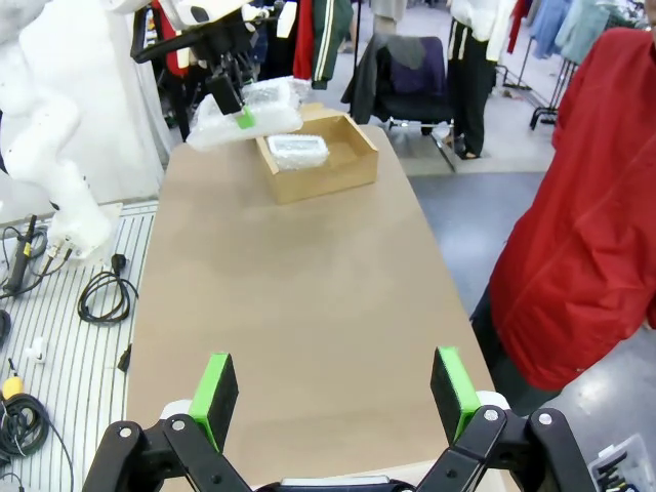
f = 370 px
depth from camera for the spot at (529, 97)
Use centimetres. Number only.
331.9
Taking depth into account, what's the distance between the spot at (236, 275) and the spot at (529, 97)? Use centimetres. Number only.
389.2
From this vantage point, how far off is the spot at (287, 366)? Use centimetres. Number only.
57.1
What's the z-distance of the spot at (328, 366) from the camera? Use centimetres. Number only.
57.4
